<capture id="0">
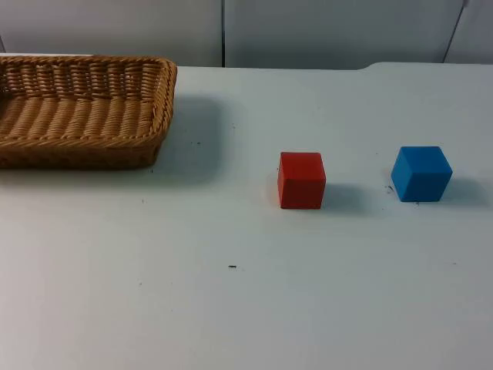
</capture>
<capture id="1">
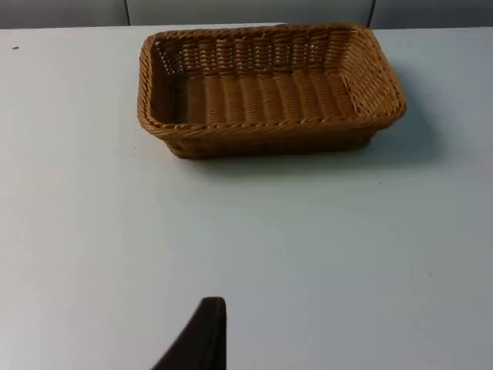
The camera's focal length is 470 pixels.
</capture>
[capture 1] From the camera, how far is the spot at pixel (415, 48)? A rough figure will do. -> 29 inches
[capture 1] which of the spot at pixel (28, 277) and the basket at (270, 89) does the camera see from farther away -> the basket at (270, 89)
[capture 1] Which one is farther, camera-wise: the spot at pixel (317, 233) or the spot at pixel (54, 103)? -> the spot at pixel (54, 103)
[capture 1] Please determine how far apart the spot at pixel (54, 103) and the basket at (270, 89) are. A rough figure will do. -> 11 inches
